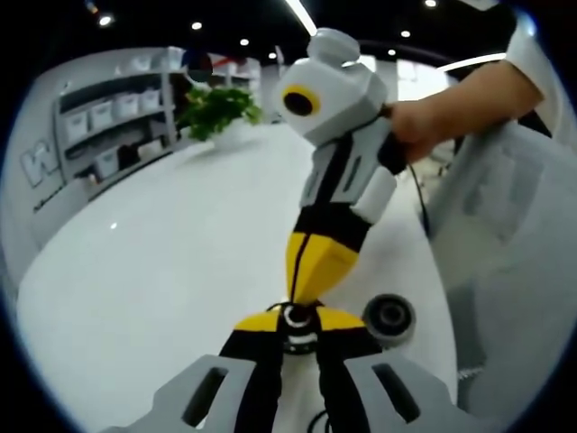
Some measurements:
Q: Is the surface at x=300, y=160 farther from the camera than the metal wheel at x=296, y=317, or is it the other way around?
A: The surface at x=300, y=160
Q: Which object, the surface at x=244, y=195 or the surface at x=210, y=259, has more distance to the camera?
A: The surface at x=244, y=195
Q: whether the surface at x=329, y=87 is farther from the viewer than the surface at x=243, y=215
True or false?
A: False
